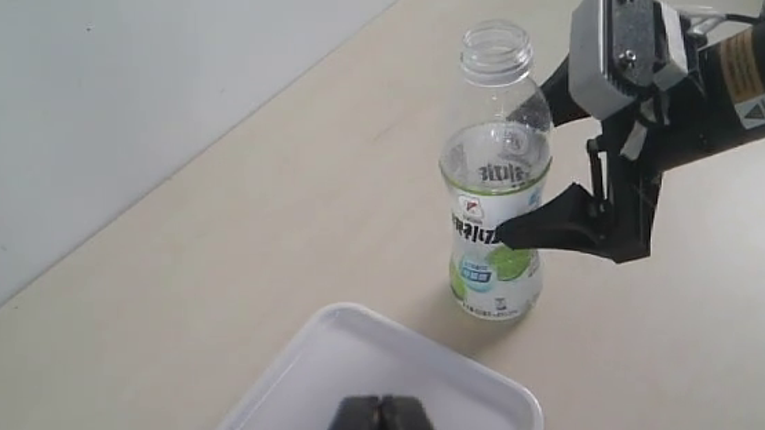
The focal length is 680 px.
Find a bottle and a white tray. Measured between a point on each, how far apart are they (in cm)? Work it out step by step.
Bottle: pixel (496, 152), depth ≈ 39.0 cm
White tray: pixel (349, 352), depth ≈ 51.7 cm
Difference across the image ≈ 15.9 cm
Depth difference = 51.7 − 39.0 = 12.7 cm
Total distance = √(difference across the image² + depth difference²) = √(15.9² + 12.7²) = 20.3 cm
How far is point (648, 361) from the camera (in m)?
0.482
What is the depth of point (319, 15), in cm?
72.7
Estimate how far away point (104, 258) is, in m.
0.612
